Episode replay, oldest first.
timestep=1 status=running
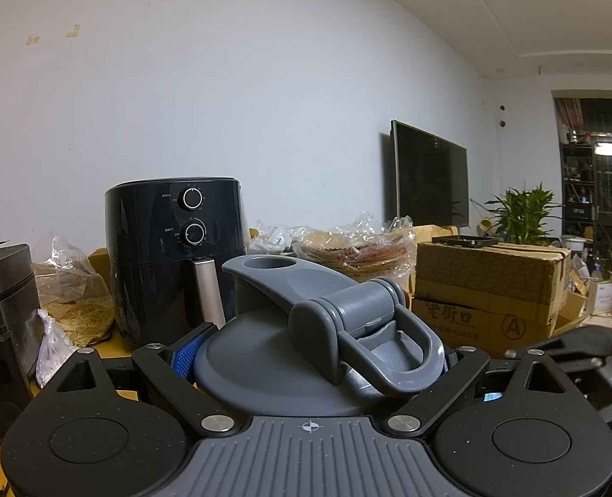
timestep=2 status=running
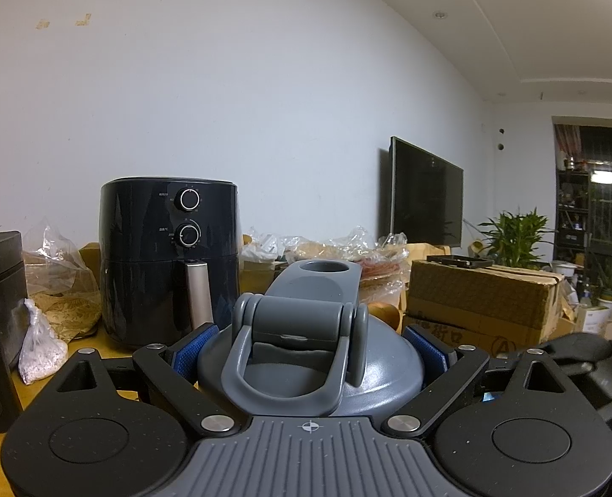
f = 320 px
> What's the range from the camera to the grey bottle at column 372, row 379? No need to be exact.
3 in
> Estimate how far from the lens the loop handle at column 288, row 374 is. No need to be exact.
3 in
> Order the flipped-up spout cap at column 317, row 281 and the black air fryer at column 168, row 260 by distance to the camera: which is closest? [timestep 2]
The flipped-up spout cap
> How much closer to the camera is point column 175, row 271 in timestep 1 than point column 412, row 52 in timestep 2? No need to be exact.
46 in
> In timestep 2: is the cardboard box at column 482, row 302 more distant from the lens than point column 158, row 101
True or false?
False
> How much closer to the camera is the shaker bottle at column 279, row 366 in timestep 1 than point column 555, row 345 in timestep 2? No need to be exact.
2 in
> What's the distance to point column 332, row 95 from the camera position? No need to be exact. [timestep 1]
49 in
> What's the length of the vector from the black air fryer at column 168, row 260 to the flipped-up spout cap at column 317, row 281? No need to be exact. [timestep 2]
16 in
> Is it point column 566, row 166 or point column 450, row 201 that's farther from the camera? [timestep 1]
Point column 566, row 166
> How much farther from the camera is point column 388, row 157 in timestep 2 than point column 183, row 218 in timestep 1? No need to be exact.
42 in
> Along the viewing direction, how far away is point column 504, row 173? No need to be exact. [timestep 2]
103 in
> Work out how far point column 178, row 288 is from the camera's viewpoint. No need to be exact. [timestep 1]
18 in
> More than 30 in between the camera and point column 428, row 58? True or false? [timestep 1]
True
